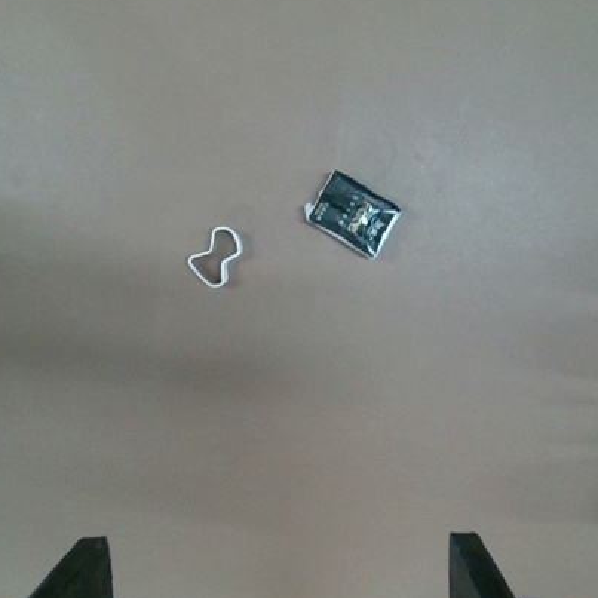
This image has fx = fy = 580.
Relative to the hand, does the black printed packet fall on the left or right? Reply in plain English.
Measured against the claw, the black printed packet lies right.
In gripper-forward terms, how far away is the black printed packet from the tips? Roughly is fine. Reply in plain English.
In the pointing direction, the distance still to close between the jaws and the black printed packet is 15 inches.
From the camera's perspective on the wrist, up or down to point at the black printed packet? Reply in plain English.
For the fingers to point right at the black printed packet, the wrist-cam view says move up.
